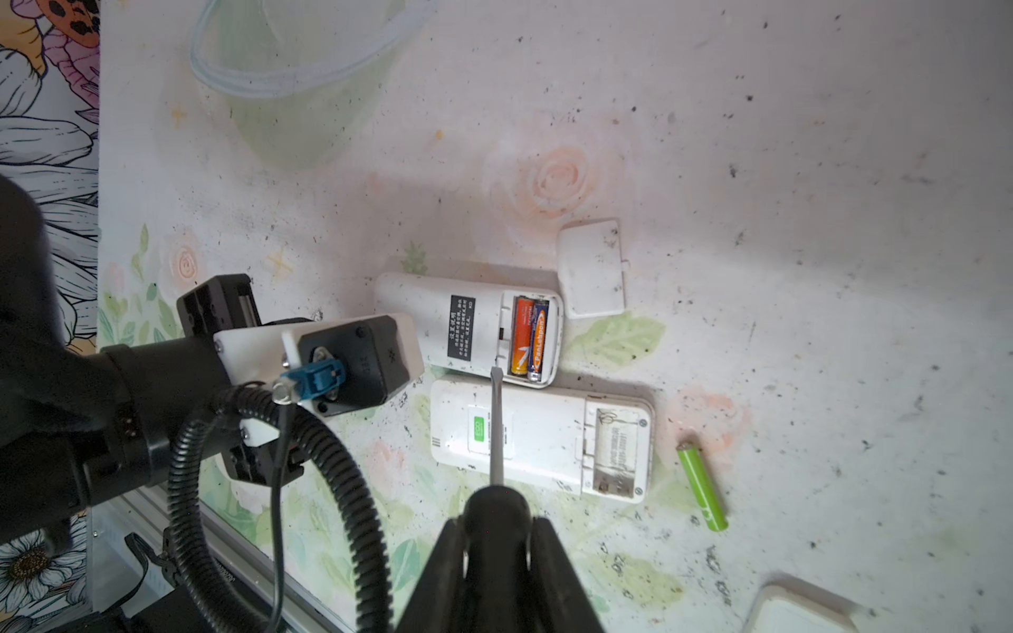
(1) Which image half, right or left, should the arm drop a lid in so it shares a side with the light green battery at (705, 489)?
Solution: right
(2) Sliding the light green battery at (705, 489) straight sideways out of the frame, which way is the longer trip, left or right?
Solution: left
